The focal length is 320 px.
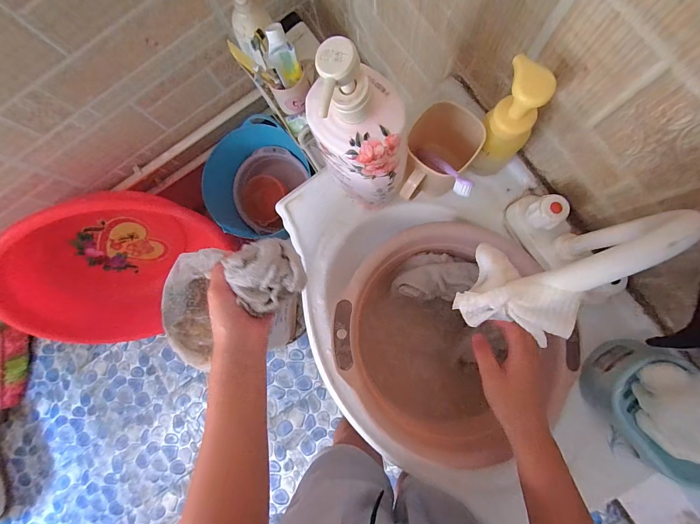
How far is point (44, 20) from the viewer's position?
57.8cm

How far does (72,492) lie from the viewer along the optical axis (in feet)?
4.129

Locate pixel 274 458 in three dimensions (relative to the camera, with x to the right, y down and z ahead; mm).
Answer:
(-282, 729, 1195)

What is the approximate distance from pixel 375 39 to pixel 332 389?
675mm

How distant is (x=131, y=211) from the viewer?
3.527 feet

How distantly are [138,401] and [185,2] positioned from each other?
136.6cm

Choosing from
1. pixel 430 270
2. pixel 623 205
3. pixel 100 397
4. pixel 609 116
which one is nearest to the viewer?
pixel 609 116

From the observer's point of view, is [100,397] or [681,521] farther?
[100,397]

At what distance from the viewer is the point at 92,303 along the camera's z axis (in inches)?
44.89

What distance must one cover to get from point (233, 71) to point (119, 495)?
1591 millimetres

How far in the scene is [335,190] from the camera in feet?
1.614

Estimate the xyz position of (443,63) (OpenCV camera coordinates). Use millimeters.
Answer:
(145, -308, 498)

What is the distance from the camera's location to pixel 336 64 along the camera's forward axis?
21.5cm

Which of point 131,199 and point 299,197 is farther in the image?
point 131,199

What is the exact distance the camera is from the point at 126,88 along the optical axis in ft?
2.522

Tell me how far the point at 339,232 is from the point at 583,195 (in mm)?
325

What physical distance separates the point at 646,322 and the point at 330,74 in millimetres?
497

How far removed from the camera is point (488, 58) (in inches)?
16.16

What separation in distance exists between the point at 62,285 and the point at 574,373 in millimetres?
1351

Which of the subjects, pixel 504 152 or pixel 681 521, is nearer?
pixel 504 152

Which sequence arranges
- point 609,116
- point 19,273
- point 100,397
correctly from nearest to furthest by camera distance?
1. point 609,116
2. point 19,273
3. point 100,397

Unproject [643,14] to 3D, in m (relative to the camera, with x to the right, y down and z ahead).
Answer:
(0.221, -0.187, 0.243)

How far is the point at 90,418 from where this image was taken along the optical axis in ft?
4.257
